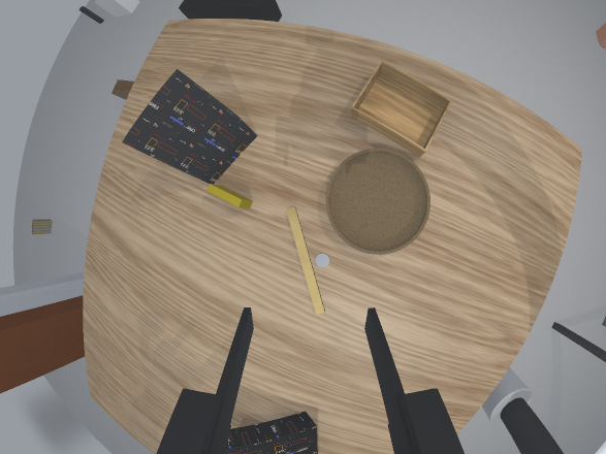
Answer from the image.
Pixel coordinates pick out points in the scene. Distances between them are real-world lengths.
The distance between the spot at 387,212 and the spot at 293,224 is 122 millimeters.
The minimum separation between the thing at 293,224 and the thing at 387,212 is 41 millimeters.
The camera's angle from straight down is 12 degrees.
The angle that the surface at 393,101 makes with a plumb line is 90 degrees.
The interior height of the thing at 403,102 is 30 millimeters.
